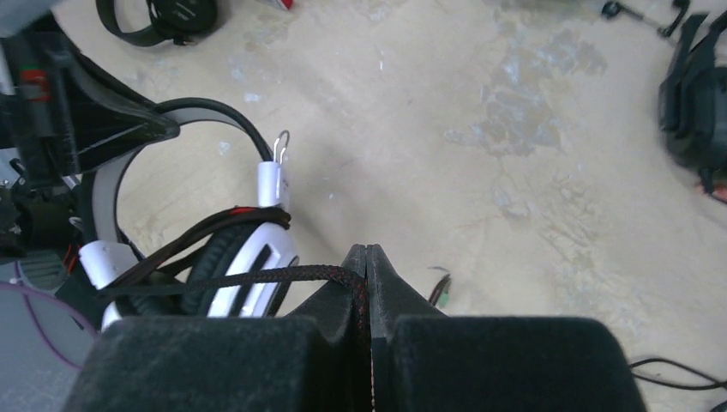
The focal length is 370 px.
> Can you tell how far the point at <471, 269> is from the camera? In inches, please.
About 15.6 inches.
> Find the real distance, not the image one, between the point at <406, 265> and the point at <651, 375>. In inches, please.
About 10.2 inches.
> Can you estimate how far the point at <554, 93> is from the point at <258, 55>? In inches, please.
About 13.2 inches.
